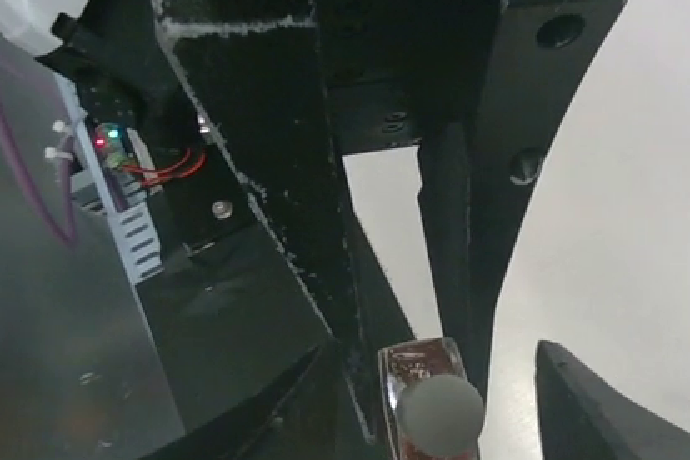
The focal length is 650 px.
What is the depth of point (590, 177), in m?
0.456
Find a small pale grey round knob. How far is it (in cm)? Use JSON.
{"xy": [439, 409], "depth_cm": 12.5}
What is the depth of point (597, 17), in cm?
10.4
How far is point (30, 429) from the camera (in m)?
0.440
